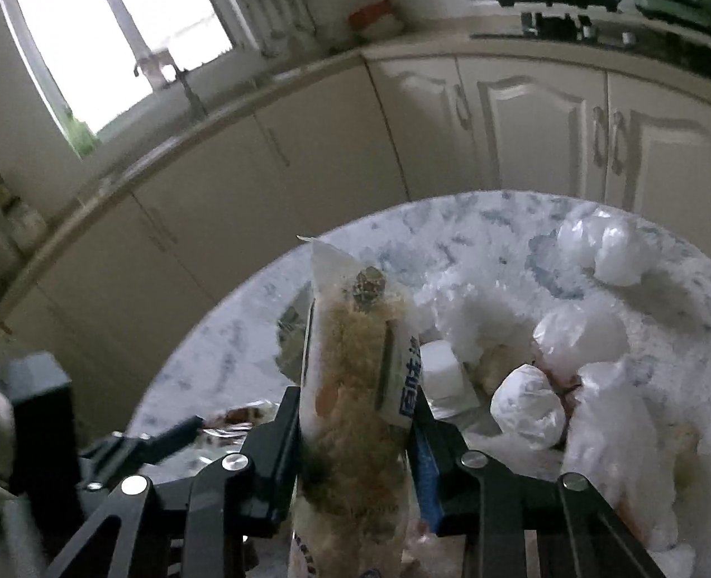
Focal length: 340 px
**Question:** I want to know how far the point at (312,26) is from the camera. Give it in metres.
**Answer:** Measured from the camera, the point at (312,26) is 1.288 metres away.

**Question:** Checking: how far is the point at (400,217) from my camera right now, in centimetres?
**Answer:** In camera coordinates, the point at (400,217) has a depth of 33.6 centimetres.

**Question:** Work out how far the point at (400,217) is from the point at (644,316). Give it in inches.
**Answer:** The segment joining the point at (400,217) and the point at (644,316) has a length of 9.4 inches.

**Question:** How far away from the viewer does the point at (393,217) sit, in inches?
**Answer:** The depth of the point at (393,217) is 13.4 inches.

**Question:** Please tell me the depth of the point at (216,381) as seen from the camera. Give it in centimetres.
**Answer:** From the viewpoint of this photo, the point at (216,381) is 26.0 centimetres away.

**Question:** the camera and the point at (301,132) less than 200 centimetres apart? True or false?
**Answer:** true

